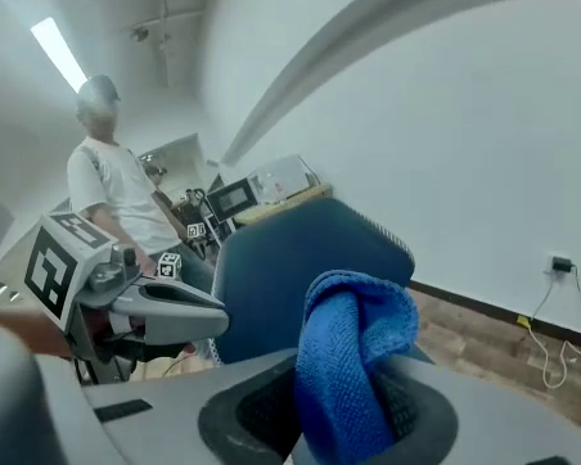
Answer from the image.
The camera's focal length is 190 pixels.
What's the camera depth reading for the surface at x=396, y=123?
About 73.2 centimetres

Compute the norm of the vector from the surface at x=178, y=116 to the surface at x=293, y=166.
About 279.3 centimetres

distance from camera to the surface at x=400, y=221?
About 96.0 centimetres

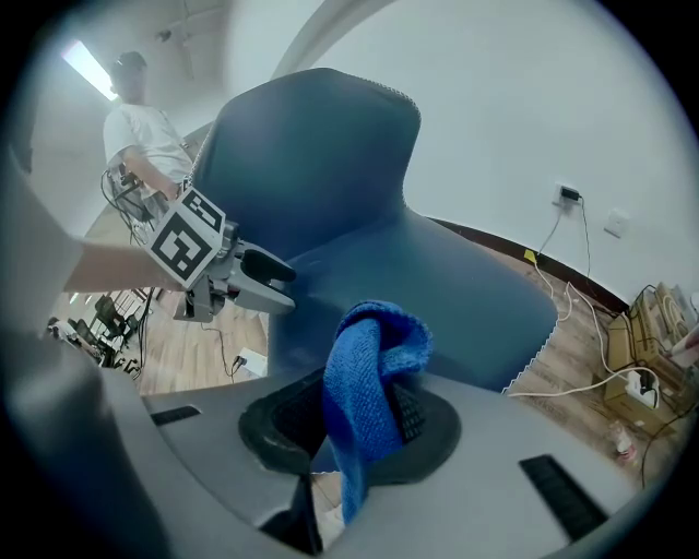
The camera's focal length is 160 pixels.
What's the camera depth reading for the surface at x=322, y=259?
About 32.9 centimetres

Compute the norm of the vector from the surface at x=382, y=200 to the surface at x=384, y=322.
About 34.1 centimetres

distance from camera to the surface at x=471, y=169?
About 60.2 centimetres

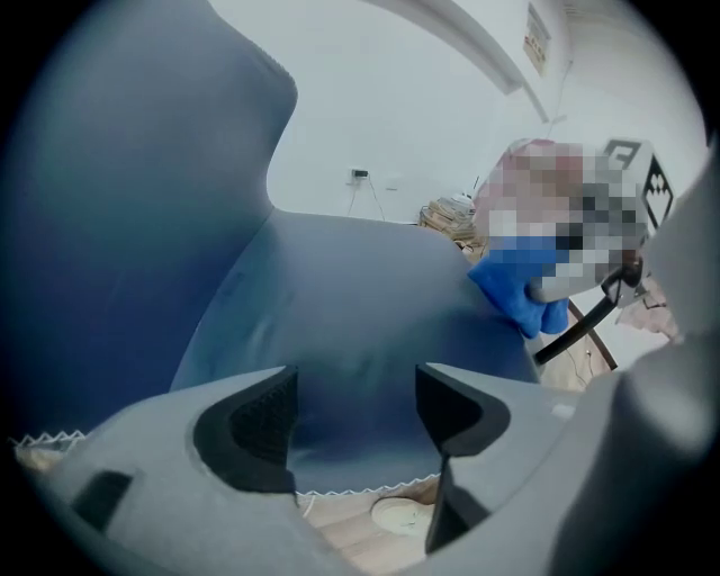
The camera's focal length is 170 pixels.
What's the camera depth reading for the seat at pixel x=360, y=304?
About 17.8 centimetres

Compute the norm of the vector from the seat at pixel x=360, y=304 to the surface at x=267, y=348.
About 9.9 centimetres

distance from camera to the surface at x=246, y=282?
About 17.1 centimetres

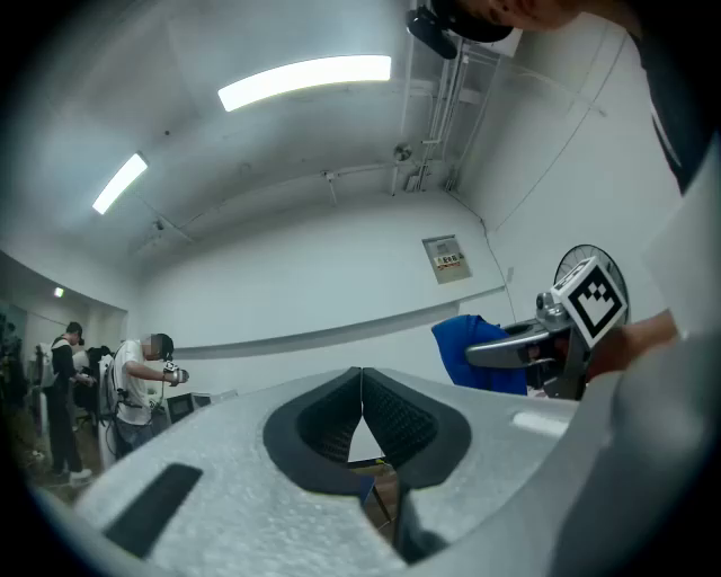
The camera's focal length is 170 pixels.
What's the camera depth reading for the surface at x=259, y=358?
About 157.3 centimetres

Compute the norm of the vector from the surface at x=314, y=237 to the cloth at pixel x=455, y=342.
About 184.2 centimetres

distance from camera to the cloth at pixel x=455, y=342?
About 19.8 centimetres

